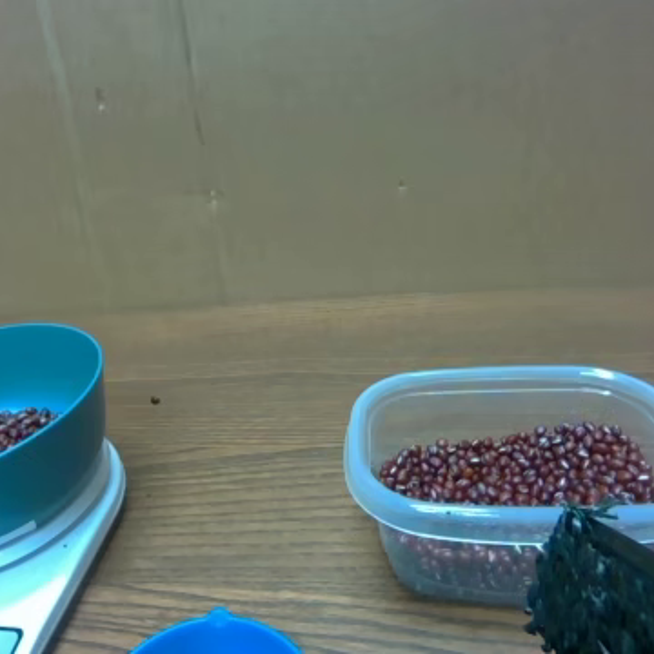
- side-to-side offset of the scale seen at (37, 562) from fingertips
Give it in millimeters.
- Left 122 mm
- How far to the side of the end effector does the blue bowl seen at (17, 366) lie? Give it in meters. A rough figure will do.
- Left 0.17 m
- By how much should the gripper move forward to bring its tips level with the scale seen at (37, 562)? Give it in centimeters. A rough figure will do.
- 16 cm
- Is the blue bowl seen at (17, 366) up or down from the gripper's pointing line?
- Down
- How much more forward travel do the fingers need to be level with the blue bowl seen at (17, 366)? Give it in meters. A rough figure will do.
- 0.28 m
